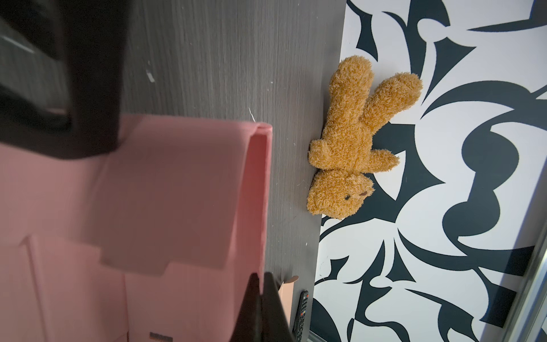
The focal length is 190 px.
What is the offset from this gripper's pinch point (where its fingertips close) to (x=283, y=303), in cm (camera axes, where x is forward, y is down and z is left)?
(30.1, 20.3, -4.8)

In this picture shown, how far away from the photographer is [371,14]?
17.50 inches

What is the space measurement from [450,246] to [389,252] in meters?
0.125

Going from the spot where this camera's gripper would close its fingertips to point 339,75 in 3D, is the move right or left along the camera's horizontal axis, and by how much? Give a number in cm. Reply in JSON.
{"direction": "right", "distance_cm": 13.8}

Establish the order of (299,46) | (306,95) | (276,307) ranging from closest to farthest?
(276,307), (299,46), (306,95)

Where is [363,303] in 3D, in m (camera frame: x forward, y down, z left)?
(0.583, 0.375, -0.312)

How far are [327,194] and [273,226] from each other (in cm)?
15.3

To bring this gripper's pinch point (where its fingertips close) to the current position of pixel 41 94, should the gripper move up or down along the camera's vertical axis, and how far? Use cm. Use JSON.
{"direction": "up", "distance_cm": 8.7}

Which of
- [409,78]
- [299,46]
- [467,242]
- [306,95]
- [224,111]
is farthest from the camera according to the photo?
[467,242]

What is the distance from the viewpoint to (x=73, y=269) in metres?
0.106

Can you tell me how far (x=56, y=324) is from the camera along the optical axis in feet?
0.347

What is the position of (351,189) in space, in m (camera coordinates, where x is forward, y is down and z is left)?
(0.389, 0.033, -0.185)

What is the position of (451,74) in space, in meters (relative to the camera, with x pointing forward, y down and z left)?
(0.394, -0.189, -0.393)

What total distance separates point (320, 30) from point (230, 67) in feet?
0.826

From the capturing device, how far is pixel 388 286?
53.4 cm

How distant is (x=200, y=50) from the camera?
161 mm

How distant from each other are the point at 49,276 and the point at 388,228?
2.017ft

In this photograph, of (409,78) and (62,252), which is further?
(409,78)

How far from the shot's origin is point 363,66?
0.320 meters

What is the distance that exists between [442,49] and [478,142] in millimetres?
192

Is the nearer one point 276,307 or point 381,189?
point 276,307

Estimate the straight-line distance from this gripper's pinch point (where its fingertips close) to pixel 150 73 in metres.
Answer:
0.143

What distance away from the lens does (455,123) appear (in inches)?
15.89

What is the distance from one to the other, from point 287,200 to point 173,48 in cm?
26.6

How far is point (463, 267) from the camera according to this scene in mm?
436

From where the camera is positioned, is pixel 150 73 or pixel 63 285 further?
pixel 150 73

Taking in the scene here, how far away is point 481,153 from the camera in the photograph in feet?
1.280
